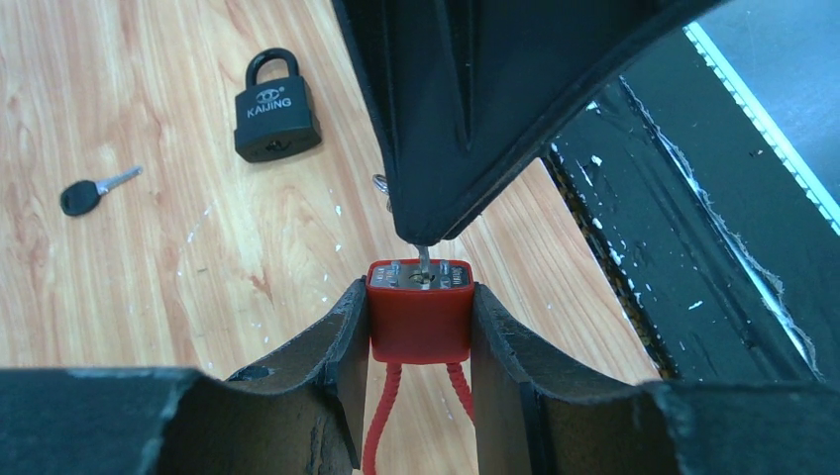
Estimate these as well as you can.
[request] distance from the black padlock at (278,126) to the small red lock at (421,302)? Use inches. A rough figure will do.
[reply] That's roughly 8 in.
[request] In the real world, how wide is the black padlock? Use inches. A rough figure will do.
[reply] roughly 2 in
